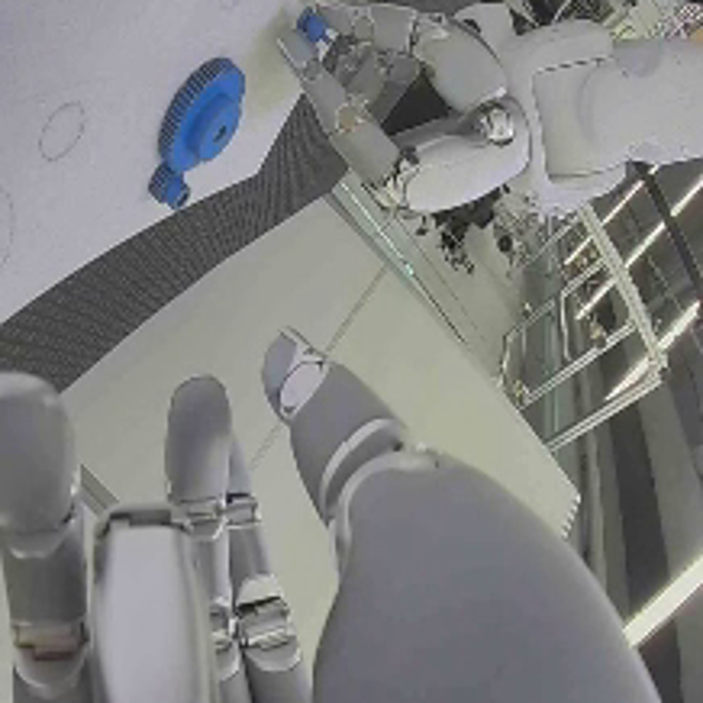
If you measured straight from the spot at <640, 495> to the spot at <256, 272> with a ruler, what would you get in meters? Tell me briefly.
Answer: Roughly 2.401 m in a straight line.
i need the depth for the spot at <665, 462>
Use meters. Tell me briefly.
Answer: Roughly 2.187 m from the viewpoint.
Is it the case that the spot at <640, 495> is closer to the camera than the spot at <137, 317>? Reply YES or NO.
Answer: NO
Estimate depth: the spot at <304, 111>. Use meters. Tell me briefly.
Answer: 0.426 m, roughly.
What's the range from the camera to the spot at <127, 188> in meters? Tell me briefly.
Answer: The camera is 0.243 m from the spot at <127, 188>.
